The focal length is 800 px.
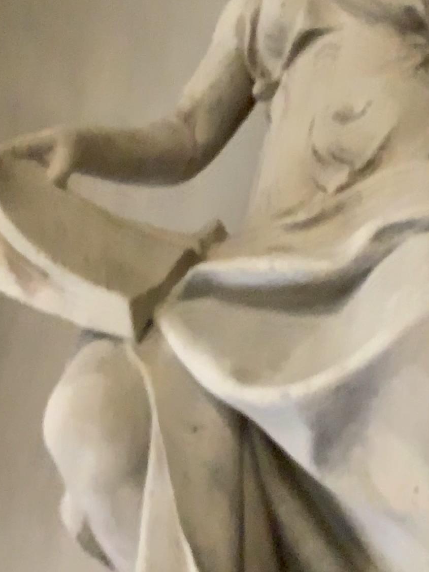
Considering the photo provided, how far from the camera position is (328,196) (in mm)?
1766

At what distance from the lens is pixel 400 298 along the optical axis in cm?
107

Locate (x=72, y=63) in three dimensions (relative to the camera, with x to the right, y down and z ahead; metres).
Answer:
(-0.53, -0.84, 3.02)

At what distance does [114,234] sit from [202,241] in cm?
19

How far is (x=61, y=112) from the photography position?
294cm

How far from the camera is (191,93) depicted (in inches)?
89.8

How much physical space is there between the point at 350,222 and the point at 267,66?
93 centimetres

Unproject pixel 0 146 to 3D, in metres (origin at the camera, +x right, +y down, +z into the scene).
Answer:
(-0.44, -0.29, 1.67)

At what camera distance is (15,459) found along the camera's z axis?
8.24ft

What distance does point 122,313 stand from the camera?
142 cm

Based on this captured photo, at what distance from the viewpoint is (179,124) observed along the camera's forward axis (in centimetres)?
221

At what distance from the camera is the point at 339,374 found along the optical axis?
105cm

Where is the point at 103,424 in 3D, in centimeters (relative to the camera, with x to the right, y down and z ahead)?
(-18, 23, 133)

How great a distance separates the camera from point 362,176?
173cm
